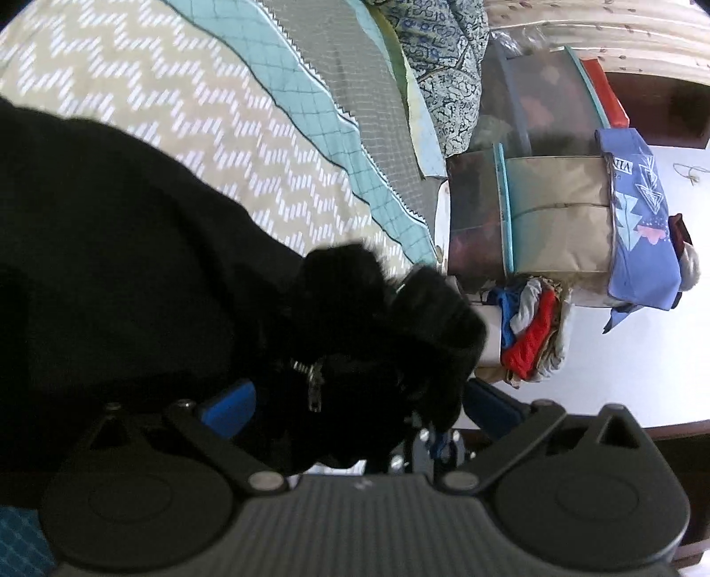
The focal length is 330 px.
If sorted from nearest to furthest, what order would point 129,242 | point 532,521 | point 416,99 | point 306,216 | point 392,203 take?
1. point 532,521
2. point 129,242
3. point 306,216
4. point 392,203
5. point 416,99

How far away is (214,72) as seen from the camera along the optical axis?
0.180m

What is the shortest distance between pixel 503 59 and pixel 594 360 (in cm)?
113.4

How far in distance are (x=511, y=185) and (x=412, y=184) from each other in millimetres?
357

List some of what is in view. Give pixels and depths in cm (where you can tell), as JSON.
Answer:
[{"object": "bed", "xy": [178, 102], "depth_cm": 16.1}, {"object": "black pants", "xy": [133, 249], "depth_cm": 12.6}, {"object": "storage boxes", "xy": [555, 213], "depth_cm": 64.2}, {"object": "zipper", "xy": [314, 385]}]

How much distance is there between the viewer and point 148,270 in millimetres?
134

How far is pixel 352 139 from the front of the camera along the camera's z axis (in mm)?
350

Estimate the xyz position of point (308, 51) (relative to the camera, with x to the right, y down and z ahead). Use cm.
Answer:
(-5.8, -27.3, 27.6)

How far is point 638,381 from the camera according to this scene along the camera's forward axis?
0.877 m

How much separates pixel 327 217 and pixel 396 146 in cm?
24.2

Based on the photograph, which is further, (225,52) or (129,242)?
(225,52)

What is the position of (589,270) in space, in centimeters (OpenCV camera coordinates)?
(50.5, -7.4, 60.7)

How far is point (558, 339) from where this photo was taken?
619mm

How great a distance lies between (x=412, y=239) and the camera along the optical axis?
1.600ft

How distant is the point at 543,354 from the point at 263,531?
2.386 feet

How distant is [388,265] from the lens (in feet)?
1.356

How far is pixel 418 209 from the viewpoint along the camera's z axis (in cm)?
53.0

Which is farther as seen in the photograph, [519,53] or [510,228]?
[519,53]
